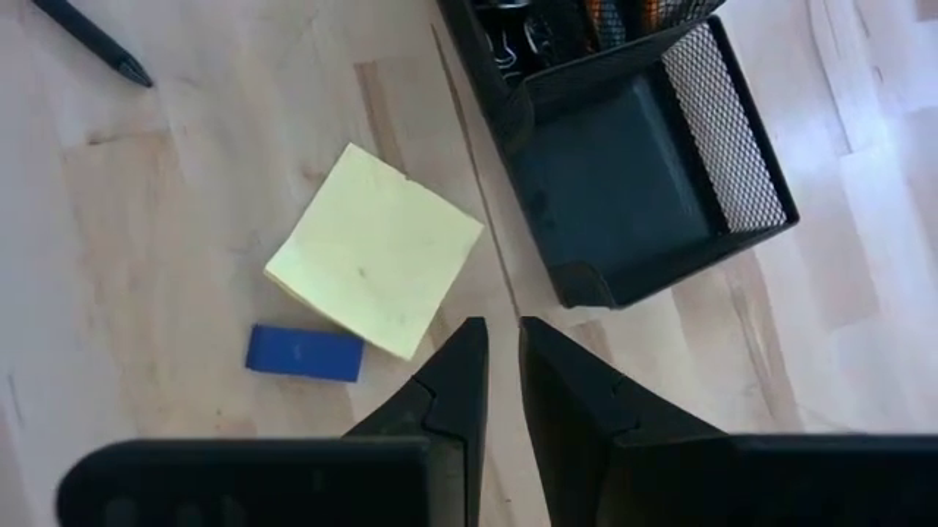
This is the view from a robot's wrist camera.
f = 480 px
[request] To push the blue eraser out of the shot without it ever being centred, should the camera turn left or right?
[reply] right
[request] Trimming the picture strip by strip from its bottom, does the blue eraser survive longer than the yellow sticky note?
[reply] no
[request] Would the horizontal pixel coordinate of the centre be larger than that of the organizer @ x=652, y=192?
[reply] no
